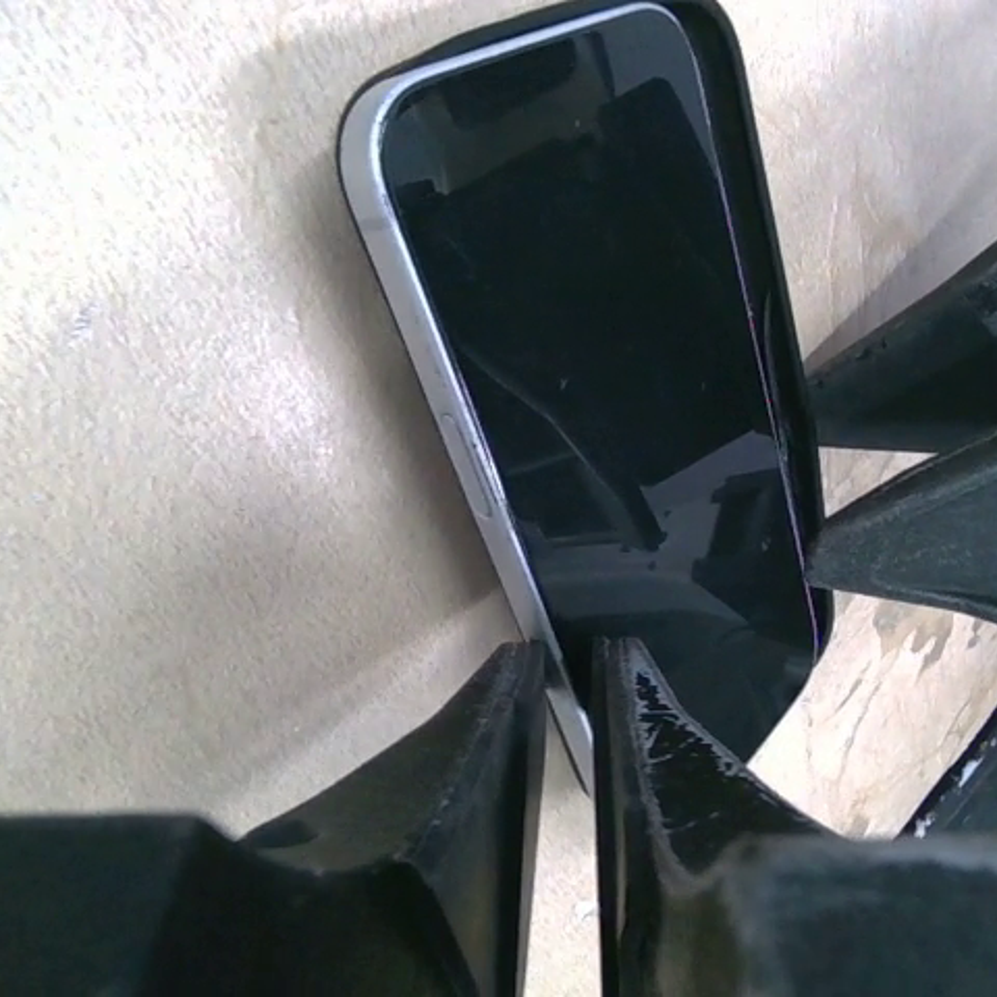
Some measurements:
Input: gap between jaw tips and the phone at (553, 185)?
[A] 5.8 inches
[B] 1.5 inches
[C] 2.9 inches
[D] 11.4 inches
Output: [C]
